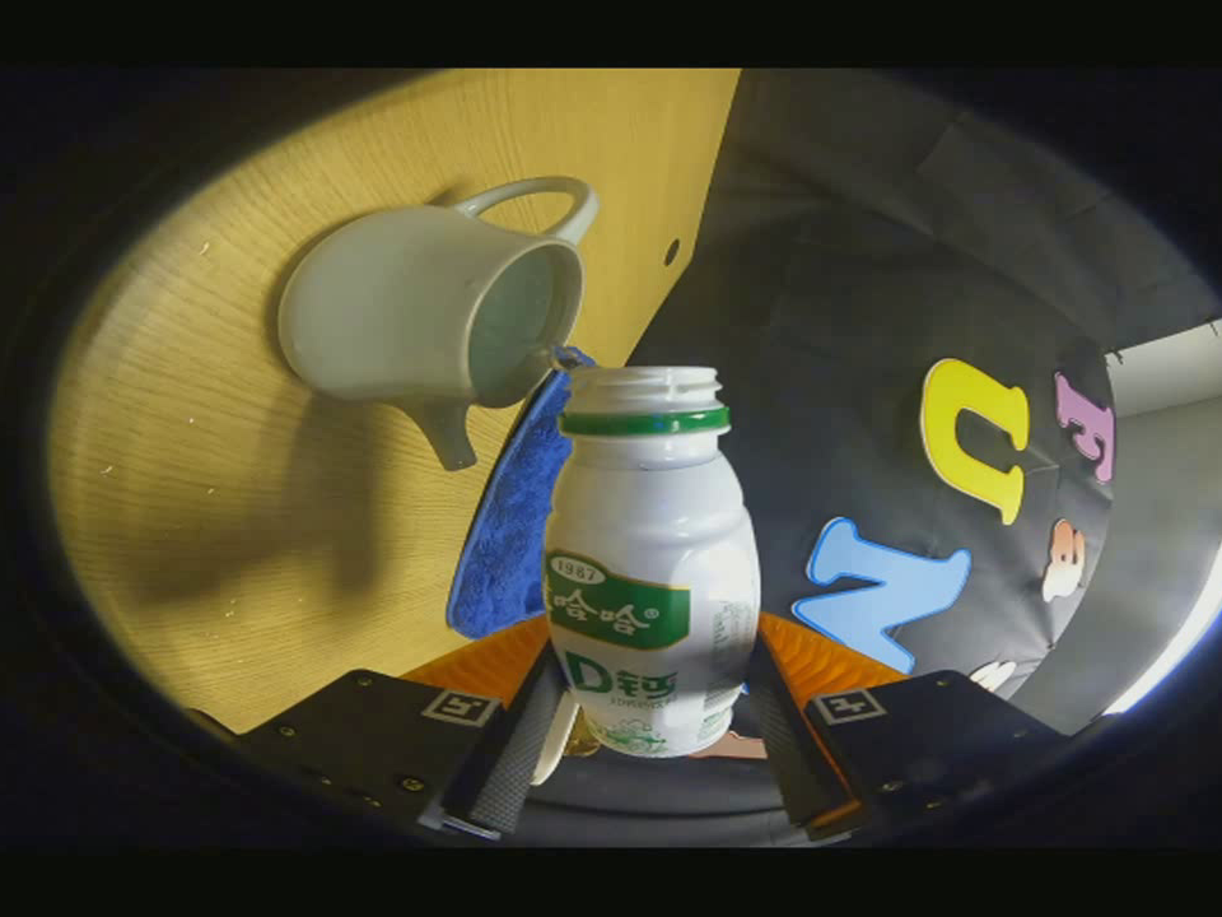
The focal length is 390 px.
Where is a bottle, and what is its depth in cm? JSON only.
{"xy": [647, 539], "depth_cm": 8.6}
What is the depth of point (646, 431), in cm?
8.2
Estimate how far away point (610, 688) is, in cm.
10.0
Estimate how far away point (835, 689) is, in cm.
7.5
